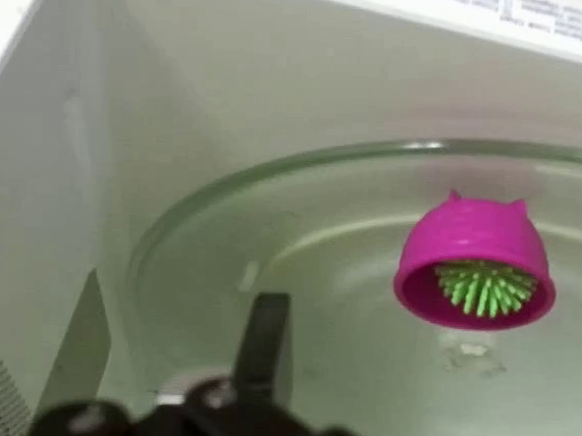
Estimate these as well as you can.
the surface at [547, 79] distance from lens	0.26m
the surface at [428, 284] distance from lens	0.29m
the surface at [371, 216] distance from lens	0.32m
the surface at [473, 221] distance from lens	0.27m
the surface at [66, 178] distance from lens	0.30m
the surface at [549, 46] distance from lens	0.25m
